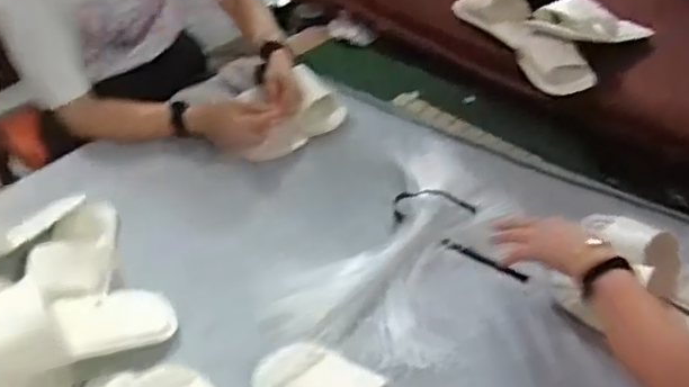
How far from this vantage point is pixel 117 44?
118.4 cm

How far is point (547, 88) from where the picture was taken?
102.3 centimetres

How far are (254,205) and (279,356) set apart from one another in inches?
13.37

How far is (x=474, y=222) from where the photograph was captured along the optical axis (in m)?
0.977

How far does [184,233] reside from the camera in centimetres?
110.2

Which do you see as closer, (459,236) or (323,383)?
(323,383)

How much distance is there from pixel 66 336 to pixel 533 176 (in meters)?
0.694

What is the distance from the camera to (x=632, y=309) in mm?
734

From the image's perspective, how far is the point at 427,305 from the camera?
2.889ft

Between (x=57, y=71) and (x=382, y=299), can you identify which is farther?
(x=57, y=71)

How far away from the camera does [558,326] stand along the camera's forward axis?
2.798 feet

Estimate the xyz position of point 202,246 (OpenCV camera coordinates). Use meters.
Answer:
(-0.219, 0.083, 1.104)

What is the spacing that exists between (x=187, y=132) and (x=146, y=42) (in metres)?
0.231

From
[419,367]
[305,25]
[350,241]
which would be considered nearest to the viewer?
[419,367]

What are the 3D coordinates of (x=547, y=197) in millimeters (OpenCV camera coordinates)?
(320, 6, 1087)

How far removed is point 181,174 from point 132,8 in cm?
29.6

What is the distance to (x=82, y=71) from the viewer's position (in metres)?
1.168

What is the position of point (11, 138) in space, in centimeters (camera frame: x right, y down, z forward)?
(-67.9, -11.1, 149.4)

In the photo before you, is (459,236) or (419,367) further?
(459,236)

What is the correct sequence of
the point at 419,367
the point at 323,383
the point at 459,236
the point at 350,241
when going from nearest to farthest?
the point at 323,383, the point at 419,367, the point at 459,236, the point at 350,241

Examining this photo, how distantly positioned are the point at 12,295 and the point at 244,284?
37.6cm

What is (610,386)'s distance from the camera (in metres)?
0.790

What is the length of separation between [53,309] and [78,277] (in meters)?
0.131
